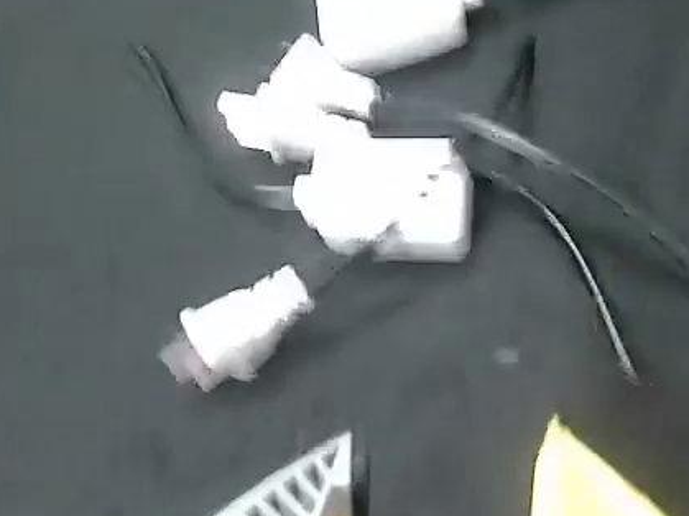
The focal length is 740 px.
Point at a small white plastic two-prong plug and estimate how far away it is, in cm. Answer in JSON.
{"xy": [232, 332], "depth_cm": 24.6}
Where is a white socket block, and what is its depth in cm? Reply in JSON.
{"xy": [392, 10], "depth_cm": 26.9}
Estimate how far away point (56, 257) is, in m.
0.29
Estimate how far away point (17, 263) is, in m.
0.29
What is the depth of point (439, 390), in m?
0.24
